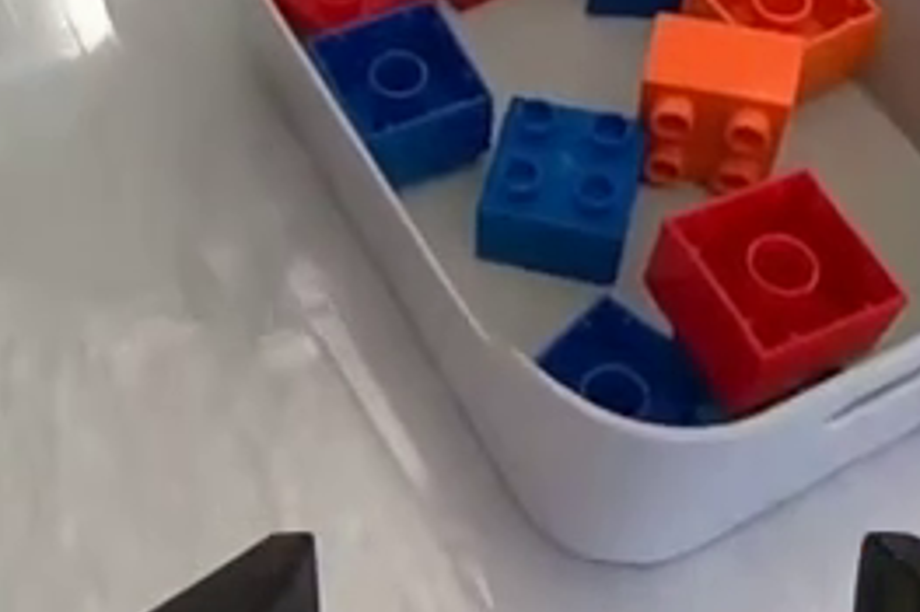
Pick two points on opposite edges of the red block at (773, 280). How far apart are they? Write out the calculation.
Actual span ≈ 3.6 cm
Edge pixels: (679, 340), (854, 230)
Span in the image = √((854 − 679)² + (340 − 230)²) = 207 px
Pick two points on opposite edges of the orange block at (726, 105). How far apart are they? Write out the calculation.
Actual span ≈ 3.0 cm
Edge pixels: (641, 96), (787, 112)
Span in the image = √((787 − 641)² + (112 − 96)²) = 147 px
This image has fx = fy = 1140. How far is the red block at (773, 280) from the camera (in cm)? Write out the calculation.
Depth = focal length × actual span ÷ span in the image = 1140 × 3.6 ÷ 207 = 19.8 cm
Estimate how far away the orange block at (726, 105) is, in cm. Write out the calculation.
Depth = focal length × actual span ÷ span in the image = 1140 × 3.0 ÷ 147 = 23.3 cm
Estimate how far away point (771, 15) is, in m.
0.255
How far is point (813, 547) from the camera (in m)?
0.226
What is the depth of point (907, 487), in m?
0.231
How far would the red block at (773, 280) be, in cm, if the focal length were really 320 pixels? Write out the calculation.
Depth = focal length × actual span ÷ span in the image = 320 × 3.6 ÷ 207 = 5.6 cm
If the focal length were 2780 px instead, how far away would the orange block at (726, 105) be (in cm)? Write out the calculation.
Depth = focal length × actual span ÷ span in the image = 2780 × 3.0 ÷ 147 = 56.7 cm
